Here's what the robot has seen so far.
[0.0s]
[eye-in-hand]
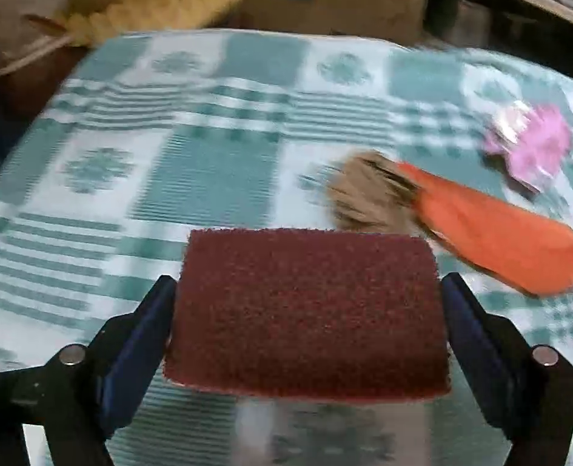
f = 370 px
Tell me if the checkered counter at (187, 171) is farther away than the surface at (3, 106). no
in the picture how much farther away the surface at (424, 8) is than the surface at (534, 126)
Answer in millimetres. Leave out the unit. 442
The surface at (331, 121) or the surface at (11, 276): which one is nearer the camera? surface at (11, 276)
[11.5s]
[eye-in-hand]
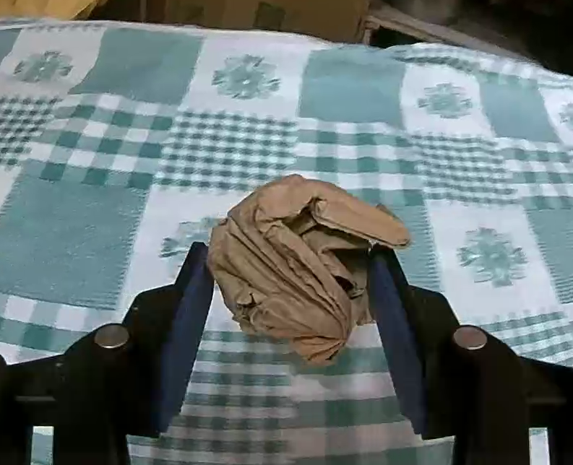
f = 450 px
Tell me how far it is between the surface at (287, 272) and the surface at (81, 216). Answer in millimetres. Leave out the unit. 153
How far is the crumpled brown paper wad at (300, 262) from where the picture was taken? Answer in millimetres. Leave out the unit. 108
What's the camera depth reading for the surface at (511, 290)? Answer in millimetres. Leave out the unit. 231
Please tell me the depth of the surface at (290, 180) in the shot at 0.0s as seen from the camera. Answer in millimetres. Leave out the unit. 227
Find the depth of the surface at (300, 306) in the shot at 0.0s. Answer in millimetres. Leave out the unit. 110
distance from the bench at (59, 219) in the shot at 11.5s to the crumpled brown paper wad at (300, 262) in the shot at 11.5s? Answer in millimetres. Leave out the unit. 161
